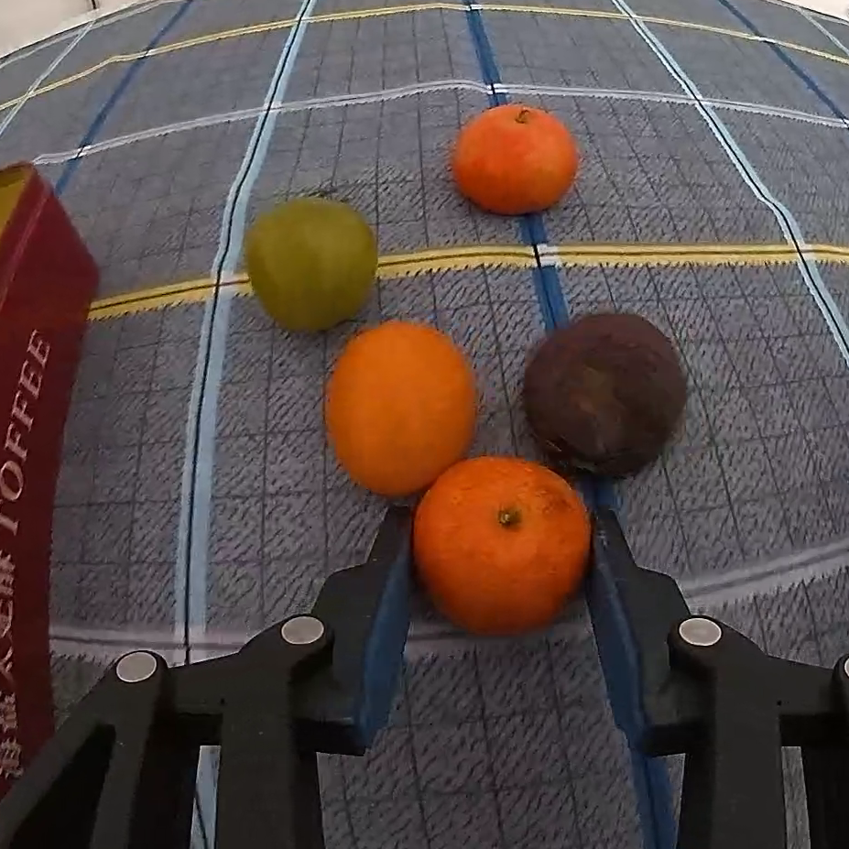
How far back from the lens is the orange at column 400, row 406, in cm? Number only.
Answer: 11.6
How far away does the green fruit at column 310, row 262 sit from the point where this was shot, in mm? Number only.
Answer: 136
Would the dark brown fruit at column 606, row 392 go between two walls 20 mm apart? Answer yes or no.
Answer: No.
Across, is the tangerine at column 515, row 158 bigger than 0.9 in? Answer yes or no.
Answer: Yes.
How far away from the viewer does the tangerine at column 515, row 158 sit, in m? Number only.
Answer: 0.166
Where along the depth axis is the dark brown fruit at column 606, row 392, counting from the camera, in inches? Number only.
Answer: 4.7
